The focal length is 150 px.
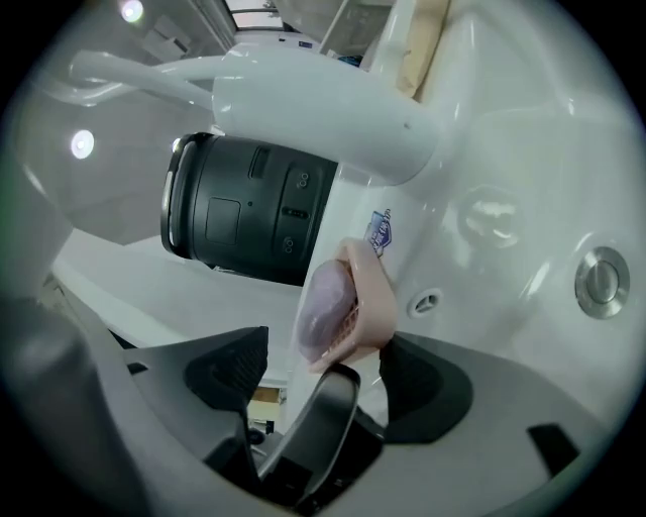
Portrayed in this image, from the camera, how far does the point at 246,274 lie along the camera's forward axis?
1.768 ft

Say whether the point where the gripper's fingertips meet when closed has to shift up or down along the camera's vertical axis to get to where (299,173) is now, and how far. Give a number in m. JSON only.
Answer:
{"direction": "up", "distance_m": 0.344}

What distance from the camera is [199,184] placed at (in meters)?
0.42

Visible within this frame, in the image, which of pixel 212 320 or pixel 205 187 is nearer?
pixel 212 320

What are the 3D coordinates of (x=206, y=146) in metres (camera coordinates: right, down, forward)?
(-0.437, -0.421, 0.402)

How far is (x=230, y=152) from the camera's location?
1.360 feet

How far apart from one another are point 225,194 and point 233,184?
0.146ft

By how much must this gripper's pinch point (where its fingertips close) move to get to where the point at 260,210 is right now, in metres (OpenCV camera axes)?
(-0.204, -0.219, 0.370)

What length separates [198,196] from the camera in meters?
0.43

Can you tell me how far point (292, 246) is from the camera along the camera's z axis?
0.53 metres

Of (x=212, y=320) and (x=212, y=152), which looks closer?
(x=212, y=320)

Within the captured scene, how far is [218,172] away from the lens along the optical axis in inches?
16.61

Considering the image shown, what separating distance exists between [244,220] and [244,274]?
0.20 metres

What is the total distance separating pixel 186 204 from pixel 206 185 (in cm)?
10.8

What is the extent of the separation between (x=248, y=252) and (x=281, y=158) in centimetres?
34.8

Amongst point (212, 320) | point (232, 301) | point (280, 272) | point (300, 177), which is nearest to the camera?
point (212, 320)

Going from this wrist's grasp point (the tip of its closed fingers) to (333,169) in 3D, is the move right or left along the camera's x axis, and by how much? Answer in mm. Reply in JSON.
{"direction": "right", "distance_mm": 41}

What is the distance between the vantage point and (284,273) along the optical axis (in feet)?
1.82

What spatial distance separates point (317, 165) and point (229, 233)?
15.19 inches

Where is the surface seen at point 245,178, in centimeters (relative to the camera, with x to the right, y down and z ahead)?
(-26.2, -27.5, 44.3)

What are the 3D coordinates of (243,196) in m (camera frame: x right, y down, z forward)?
(-0.269, -0.214, 0.455)

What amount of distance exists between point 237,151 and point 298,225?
1.127ft

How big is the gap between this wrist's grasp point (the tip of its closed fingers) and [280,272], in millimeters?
473

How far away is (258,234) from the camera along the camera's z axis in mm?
497

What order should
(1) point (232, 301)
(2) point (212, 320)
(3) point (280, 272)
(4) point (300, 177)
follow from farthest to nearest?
(3) point (280, 272) → (4) point (300, 177) → (1) point (232, 301) → (2) point (212, 320)

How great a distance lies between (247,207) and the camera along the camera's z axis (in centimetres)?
46.7
